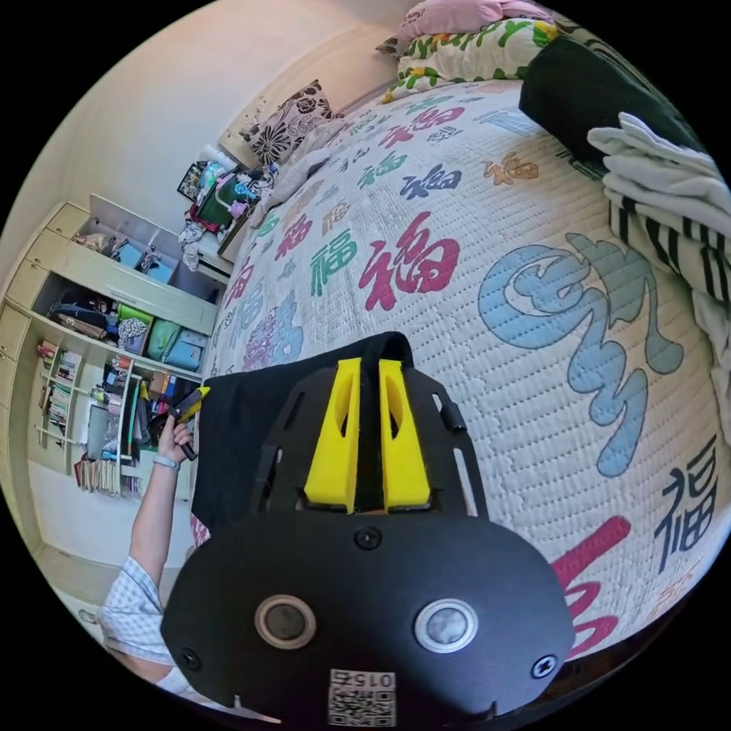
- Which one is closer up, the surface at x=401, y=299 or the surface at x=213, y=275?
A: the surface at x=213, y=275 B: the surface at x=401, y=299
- B
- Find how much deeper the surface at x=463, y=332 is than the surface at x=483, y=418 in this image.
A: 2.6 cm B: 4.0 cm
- A
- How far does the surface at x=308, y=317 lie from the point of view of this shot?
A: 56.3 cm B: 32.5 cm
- B
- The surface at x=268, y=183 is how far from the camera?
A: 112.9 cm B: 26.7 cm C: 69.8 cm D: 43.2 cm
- A
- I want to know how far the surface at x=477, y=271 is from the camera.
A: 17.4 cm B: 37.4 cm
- A
